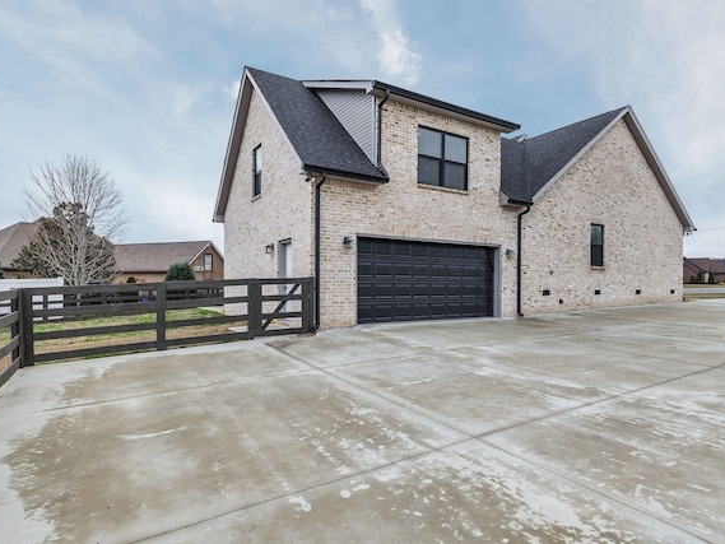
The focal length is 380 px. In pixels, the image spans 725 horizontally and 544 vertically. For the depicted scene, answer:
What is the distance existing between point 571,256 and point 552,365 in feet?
30.1

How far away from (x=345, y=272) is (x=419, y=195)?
2.97m

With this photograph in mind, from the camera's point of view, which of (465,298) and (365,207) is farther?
(465,298)

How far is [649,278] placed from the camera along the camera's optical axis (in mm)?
16316

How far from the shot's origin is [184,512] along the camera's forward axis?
2101 mm

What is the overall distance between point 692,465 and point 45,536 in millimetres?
3961

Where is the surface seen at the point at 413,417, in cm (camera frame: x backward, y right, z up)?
(-357, 47, -135)

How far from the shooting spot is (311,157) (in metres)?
8.71

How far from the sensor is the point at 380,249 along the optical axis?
386 inches

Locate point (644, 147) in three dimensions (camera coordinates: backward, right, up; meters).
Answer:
(-15.79, 11.33, 5.04)

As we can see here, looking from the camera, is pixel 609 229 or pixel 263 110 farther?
pixel 609 229

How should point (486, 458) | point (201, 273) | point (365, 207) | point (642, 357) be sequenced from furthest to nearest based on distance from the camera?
point (201, 273), point (365, 207), point (642, 357), point (486, 458)

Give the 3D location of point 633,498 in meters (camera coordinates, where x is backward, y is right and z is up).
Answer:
(-2.28, 1.58, -1.32)

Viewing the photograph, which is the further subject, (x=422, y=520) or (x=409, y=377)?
(x=409, y=377)

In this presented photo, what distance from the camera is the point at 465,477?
8.20ft

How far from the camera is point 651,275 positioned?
1642 cm

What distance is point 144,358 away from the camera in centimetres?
600

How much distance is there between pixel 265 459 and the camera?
2736mm

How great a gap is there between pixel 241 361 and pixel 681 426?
524 centimetres

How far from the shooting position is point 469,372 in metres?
5.23

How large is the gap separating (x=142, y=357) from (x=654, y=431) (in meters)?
6.64

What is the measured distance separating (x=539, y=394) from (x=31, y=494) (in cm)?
446

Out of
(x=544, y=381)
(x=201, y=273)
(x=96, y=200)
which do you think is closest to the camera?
(x=544, y=381)
